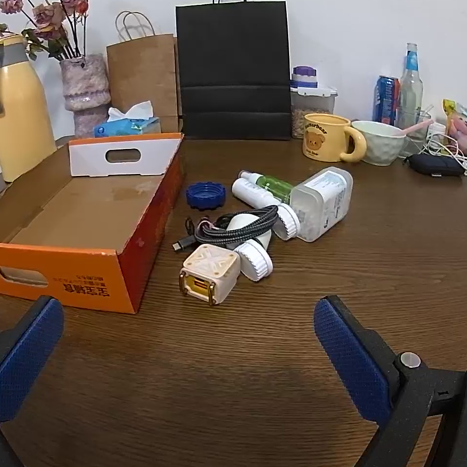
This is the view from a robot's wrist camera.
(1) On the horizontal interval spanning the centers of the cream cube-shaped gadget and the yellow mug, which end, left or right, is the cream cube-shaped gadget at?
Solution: left
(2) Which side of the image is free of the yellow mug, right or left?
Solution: left
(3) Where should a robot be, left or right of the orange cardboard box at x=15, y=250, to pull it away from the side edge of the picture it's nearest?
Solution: right
